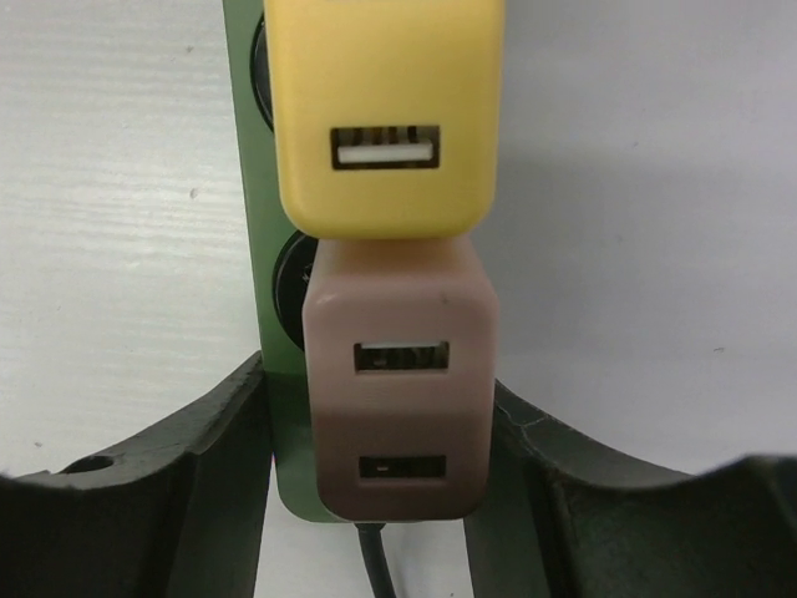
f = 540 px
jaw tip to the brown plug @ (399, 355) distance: 2.7 inches
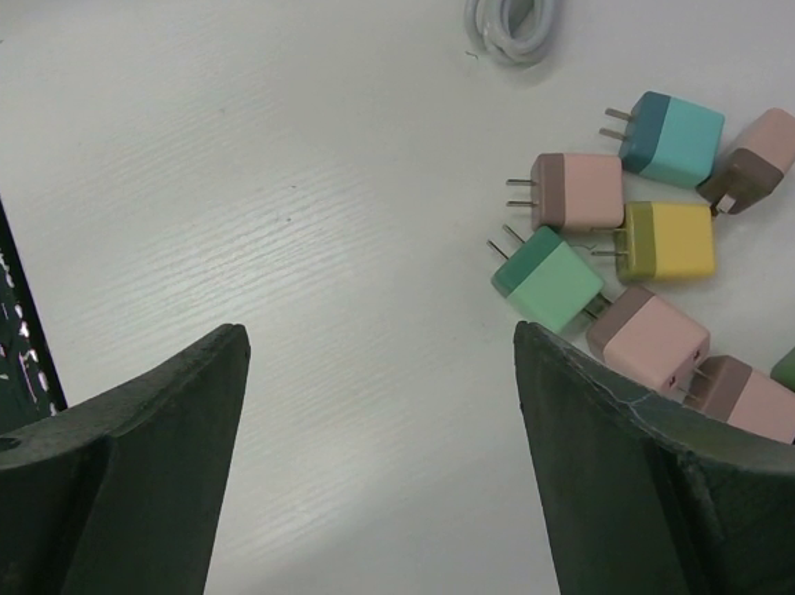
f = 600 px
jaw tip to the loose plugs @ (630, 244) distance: 8.3 inches
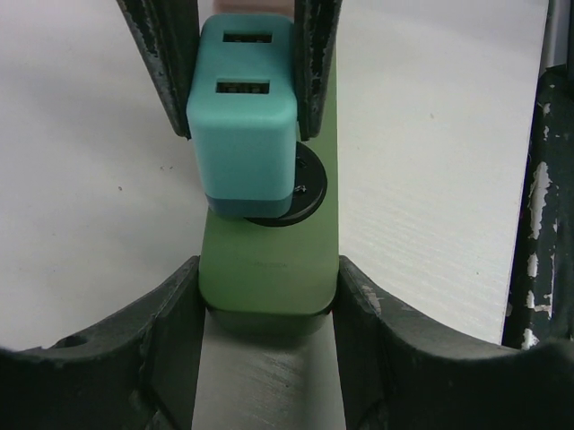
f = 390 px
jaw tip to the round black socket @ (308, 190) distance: 1.4 inches
